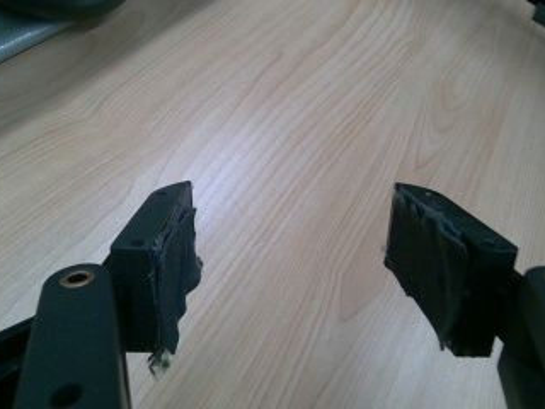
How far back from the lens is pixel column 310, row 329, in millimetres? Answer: 183 millimetres
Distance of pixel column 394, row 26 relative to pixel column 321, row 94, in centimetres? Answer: 13.4 centimetres
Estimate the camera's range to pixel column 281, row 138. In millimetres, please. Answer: 237 millimetres
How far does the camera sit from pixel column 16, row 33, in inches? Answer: 8.2 inches
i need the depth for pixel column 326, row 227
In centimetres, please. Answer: 21.5 centimetres
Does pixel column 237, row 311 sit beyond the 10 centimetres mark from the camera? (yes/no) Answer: yes
